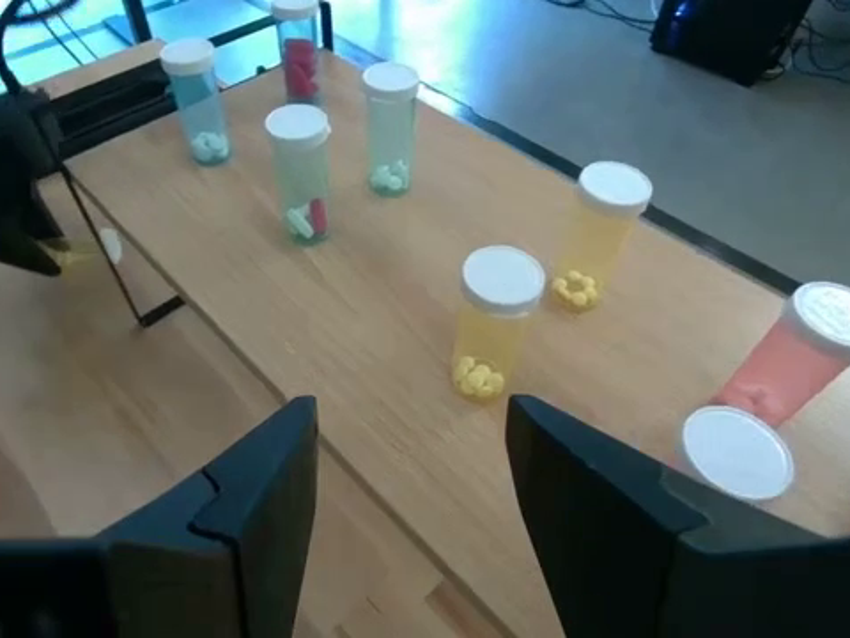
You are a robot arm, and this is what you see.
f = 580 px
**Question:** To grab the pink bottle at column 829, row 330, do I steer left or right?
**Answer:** Right

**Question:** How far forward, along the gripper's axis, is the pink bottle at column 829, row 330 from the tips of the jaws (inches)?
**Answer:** 2.4 in

